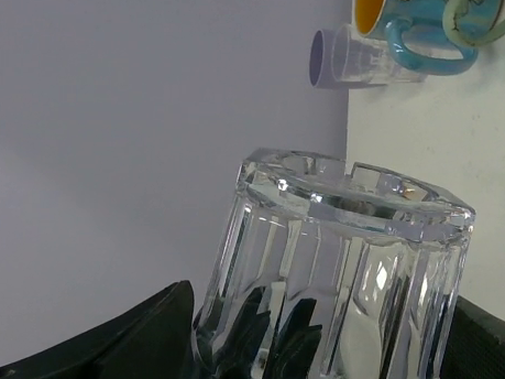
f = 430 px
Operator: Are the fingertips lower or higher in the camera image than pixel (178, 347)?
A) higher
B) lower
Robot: A) higher
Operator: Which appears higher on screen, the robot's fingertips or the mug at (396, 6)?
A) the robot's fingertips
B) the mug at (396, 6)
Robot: B) the mug at (396, 6)
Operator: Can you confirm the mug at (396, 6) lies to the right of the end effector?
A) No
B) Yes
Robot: B) Yes
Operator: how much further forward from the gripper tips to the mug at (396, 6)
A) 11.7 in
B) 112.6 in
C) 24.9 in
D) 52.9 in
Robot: A) 11.7 in
